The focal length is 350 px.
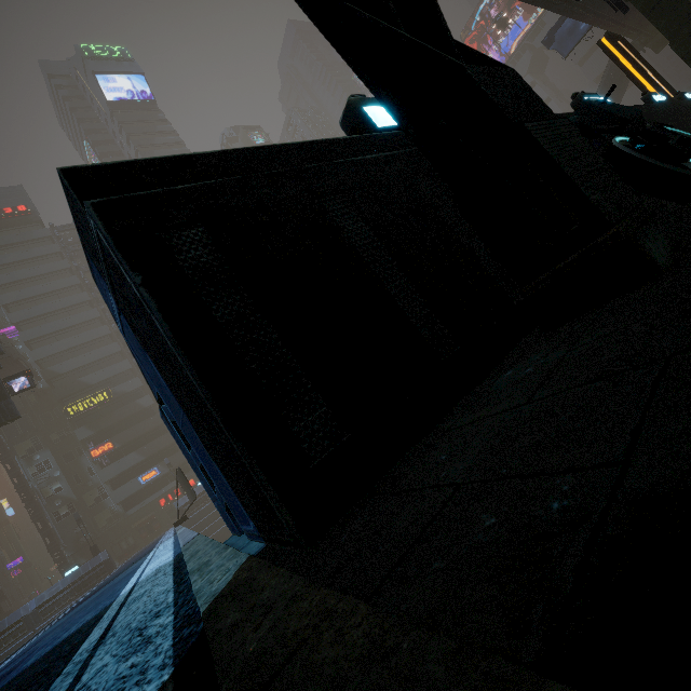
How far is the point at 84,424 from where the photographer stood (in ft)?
143

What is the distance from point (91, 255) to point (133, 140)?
79.8 m

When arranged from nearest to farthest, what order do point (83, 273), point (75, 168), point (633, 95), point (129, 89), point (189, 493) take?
point (75, 168) < point (189, 493) < point (83, 273) < point (129, 89) < point (633, 95)

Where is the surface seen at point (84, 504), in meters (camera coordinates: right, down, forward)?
(-31.98, 19.53, 42.38)

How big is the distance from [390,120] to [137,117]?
84.5 metres

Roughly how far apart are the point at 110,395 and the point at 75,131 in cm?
6215

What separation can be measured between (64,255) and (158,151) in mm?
25808

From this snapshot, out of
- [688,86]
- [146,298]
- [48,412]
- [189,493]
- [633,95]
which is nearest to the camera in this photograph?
[146,298]

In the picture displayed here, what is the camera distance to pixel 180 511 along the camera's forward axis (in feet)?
118

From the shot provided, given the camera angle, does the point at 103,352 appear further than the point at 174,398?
Yes

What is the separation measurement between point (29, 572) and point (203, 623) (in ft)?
310

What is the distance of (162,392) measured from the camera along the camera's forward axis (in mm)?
2152

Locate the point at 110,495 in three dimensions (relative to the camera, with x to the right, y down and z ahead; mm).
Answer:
(-28143, 17921, 41406)

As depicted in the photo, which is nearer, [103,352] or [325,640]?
[325,640]

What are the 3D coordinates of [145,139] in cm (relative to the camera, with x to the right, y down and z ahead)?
(-3692, -3791, 6369)

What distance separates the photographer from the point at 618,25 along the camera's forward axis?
26547 millimetres

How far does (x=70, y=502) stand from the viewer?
1610 inches

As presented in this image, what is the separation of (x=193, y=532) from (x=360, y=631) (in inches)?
255

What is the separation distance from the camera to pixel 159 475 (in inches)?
1740

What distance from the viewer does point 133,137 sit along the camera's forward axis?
63062 mm

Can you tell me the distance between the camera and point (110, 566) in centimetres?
3200

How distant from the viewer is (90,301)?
50.0m
